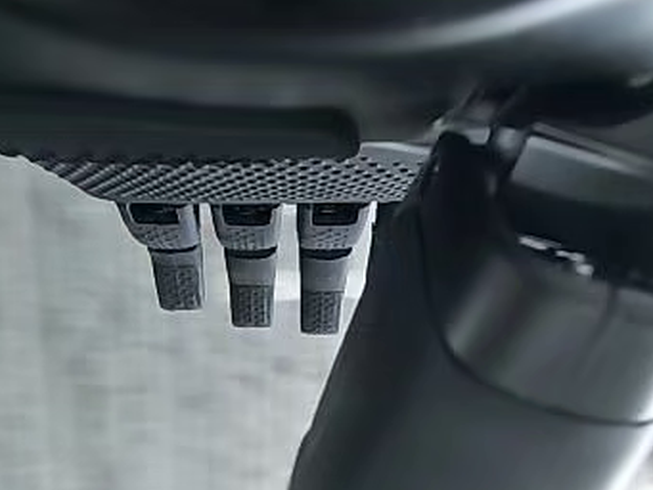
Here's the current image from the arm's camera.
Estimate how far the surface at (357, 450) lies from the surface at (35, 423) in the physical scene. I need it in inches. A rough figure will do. Roughly 27 inches.
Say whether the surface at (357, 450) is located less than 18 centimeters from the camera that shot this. Yes.
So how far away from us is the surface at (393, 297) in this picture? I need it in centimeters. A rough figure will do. Roughly 7 centimeters.
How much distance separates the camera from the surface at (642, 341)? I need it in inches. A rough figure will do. Roughly 2 inches.
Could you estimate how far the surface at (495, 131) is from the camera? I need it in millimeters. Roughly 65 millimeters.
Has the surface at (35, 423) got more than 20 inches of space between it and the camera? Yes.
